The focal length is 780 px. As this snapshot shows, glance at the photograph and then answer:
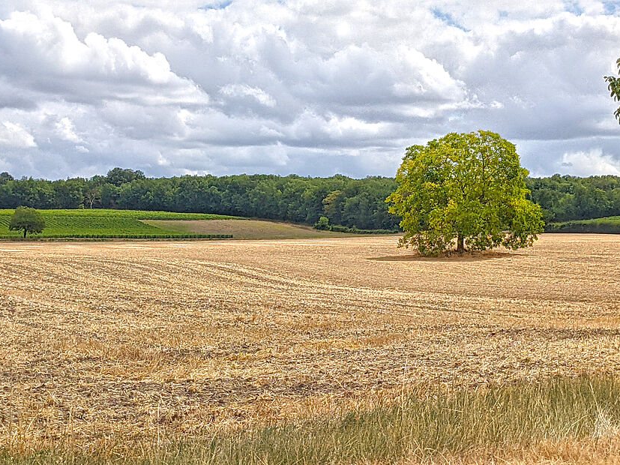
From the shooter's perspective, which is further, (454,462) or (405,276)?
(405,276)

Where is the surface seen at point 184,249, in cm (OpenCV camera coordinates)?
(-1002, 134, 6276)

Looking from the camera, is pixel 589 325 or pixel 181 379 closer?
pixel 181 379

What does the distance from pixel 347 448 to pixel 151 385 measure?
6165 millimetres

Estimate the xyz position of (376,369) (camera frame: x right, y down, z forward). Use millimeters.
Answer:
(1155, 2366, 13517)

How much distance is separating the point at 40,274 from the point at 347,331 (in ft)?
56.4

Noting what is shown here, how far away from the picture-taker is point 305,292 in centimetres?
2839

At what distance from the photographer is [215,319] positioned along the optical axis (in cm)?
2054

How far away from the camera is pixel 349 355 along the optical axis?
15.0 metres

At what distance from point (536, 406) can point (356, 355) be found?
6399 mm

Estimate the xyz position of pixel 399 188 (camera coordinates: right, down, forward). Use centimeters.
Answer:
(623, -303, 5405)

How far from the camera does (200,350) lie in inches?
636

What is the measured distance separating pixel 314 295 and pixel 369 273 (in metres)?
11.8

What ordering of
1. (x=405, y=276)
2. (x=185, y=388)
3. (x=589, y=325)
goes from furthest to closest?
(x=405, y=276)
(x=589, y=325)
(x=185, y=388)

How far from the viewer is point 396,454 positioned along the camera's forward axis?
718cm

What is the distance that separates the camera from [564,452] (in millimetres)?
6826

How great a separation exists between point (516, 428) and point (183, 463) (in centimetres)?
325

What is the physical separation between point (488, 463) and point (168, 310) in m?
16.6

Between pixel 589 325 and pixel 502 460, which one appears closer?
pixel 502 460

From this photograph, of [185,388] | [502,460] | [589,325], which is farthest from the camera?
[589,325]

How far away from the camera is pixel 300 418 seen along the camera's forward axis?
9.84m

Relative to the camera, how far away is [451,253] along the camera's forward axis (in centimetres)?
5269

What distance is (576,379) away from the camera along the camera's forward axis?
11.5 meters
